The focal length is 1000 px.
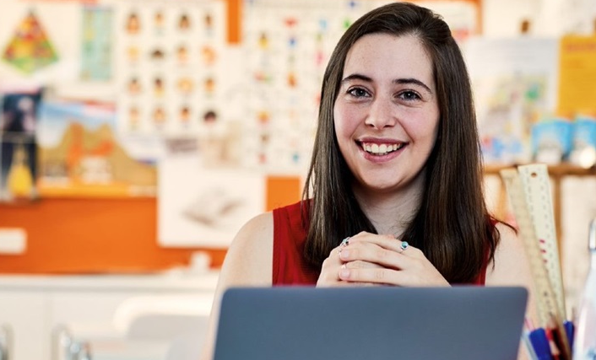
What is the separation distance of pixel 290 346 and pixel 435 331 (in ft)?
0.52

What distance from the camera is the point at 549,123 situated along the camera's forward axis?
4191 millimetres

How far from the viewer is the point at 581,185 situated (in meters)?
4.71

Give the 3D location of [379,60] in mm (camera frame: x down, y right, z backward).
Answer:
(-213, 145, -1780)

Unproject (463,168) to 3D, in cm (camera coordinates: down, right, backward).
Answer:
(-2, 31, -188)

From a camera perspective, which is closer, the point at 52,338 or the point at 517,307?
the point at 517,307

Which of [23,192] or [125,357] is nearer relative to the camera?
[125,357]

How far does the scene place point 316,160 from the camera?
1.95 meters

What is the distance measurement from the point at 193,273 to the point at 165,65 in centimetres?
120

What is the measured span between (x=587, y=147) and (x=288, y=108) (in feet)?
6.53

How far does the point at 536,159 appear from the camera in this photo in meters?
4.24

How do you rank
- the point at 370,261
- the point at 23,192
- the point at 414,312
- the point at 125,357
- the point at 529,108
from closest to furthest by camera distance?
1. the point at 414,312
2. the point at 370,261
3. the point at 125,357
4. the point at 529,108
5. the point at 23,192

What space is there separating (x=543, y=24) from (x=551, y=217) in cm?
449

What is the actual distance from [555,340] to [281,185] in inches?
176

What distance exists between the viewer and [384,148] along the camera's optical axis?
5.78ft

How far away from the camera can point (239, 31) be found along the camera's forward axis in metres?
5.58

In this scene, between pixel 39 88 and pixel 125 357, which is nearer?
pixel 125 357

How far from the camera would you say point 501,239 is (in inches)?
75.0

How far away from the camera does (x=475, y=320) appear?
1.09 metres

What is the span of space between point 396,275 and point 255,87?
4220 mm

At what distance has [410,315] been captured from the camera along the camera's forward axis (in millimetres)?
1065

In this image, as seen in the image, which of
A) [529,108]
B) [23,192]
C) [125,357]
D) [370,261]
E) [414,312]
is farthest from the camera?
[23,192]

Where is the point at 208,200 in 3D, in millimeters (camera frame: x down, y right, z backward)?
(111, -491, -5459)
